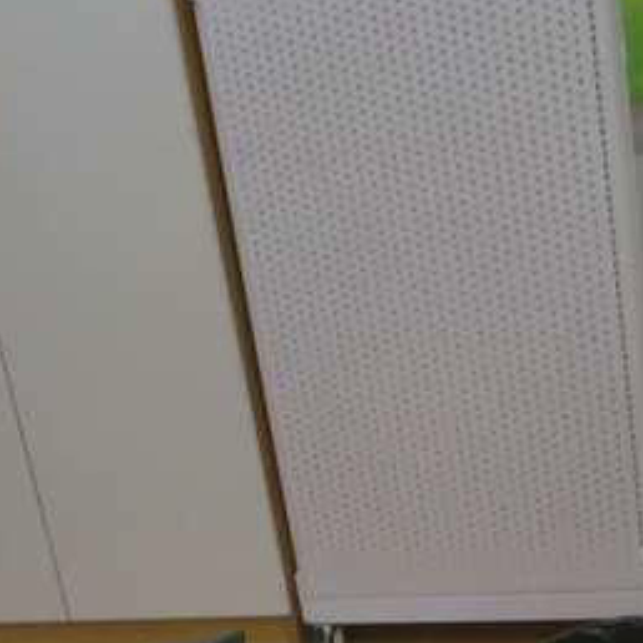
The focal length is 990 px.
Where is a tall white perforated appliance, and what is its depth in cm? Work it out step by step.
Position in the image: (412, 43)
Edges: (248, 300), (637, 228)
Size in the image = sqrt((637 - 248)^2 + (300 - 228)^2) = 396 px
Real size: about 54.6 cm
Depth = focal length * real size / size in the image = 990 * 54.6 / 396 = 136.5 cm
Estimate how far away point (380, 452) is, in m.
1.420
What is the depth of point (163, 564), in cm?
154.8
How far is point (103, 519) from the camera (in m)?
1.550
